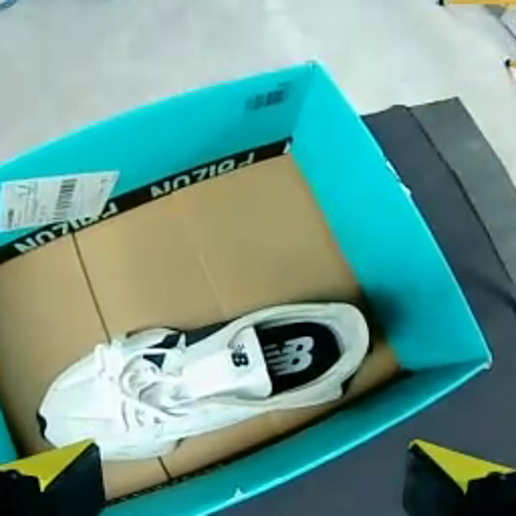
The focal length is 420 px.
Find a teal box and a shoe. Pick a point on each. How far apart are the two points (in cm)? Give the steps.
Teal box: pixel (388, 234), depth ≈ 33.6 cm
Shoe: pixel (196, 371), depth ≈ 30.7 cm
Gap in the image plane ≈ 18.6 cm
Depth gap = 33.6 - 30.7 = 2.9 cm
Distance = √(gap in the image plane² + depth gap²) = √(18.6² + 2.9²) = 18.8 cm
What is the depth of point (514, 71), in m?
1.630
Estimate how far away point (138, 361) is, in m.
0.319
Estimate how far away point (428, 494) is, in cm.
9.4
